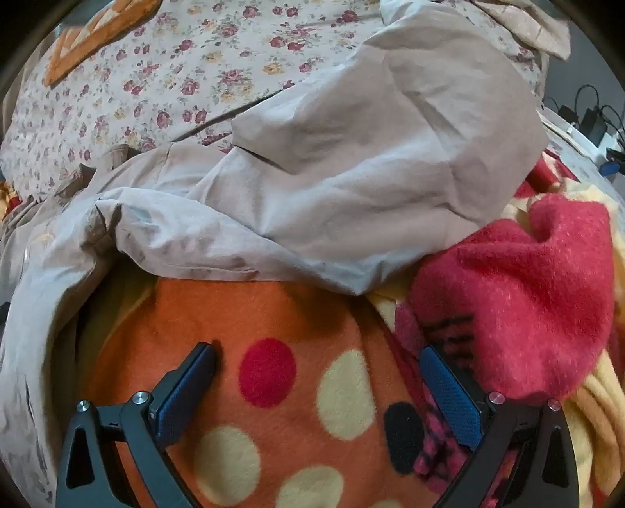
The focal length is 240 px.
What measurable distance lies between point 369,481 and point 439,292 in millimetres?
89

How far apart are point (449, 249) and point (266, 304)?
9.9 cm

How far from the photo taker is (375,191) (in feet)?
0.360

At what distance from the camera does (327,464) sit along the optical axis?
7.8 centimetres

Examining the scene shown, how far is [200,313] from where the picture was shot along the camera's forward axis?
0.402 ft

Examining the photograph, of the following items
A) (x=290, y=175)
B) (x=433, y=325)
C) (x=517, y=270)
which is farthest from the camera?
(x=290, y=175)

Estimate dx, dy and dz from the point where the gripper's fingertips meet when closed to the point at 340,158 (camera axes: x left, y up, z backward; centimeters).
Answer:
(-1.4, 10.7, -0.2)

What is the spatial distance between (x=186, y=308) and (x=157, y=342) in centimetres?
2.7

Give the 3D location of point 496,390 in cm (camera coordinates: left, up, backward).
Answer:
(-6.9, -4.3, -6.4)

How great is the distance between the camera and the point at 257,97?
0.241 metres

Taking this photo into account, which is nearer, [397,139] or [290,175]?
[397,139]

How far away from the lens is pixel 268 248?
106 mm

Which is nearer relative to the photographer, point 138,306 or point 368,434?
point 368,434

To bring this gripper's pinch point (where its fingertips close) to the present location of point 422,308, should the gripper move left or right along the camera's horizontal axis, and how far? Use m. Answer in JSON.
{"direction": "right", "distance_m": 0.052}

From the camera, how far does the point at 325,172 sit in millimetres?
140

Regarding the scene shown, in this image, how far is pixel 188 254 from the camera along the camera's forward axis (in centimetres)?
10.1

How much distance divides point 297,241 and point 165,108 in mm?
322

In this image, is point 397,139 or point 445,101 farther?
point 397,139

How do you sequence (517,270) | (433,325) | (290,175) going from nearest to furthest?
(517,270) → (433,325) → (290,175)

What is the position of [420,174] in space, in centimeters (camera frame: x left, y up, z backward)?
(-5.0, 4.8, -9.8)

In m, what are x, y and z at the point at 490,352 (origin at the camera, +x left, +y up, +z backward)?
(-0.068, -0.029, -0.071)

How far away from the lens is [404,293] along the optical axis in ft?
0.405

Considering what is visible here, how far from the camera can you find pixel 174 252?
0.099 meters

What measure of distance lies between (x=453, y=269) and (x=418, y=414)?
0.226 ft

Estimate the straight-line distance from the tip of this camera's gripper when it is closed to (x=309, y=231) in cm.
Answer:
6.2

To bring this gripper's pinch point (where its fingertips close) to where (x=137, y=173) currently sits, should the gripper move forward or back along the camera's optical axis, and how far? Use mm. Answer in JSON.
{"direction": "forward", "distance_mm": 64}

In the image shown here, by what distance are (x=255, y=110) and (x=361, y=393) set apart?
7.51 inches
